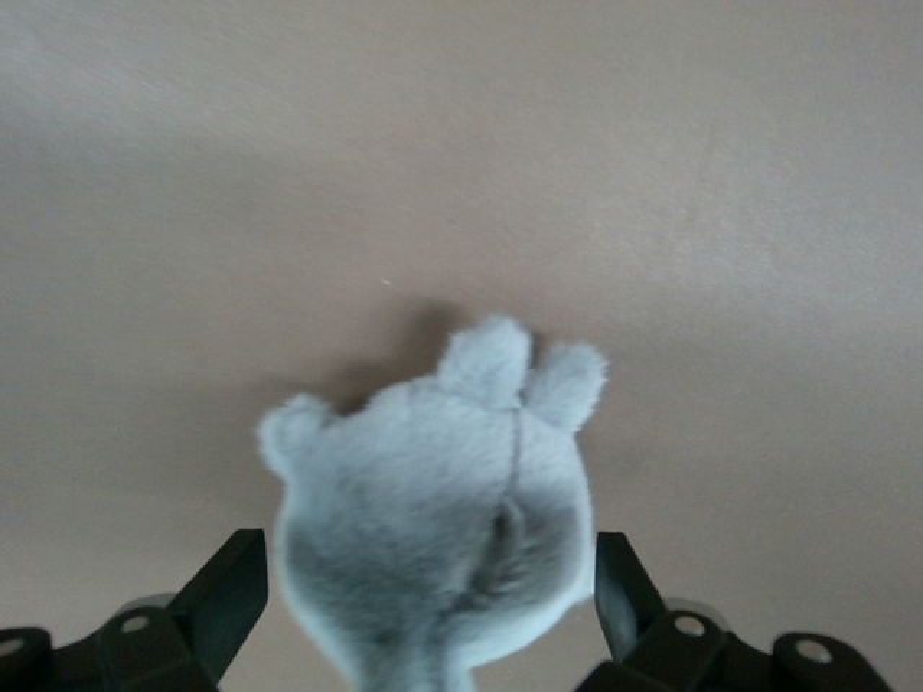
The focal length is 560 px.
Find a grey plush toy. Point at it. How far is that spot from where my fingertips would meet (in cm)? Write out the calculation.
Where the fingertips would meet: at (430, 563), depth ≈ 16.4 cm
Grey plush toy: at (433, 506), depth ≈ 14.1 cm
Ahead = object depth − fingertip depth = 14.1 − 16.4 = -2.3 cm
Right of the fingertips ≈ 0.2 cm
Down from the fingertips ≈ -2.3 cm
Distance = √(ahead² + right² + down²) = √((-2.3)² + 0.2² + (-2.3)²) = 3.3 cm
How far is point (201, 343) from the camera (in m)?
0.177
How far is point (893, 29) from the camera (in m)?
0.168
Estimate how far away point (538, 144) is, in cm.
17.0
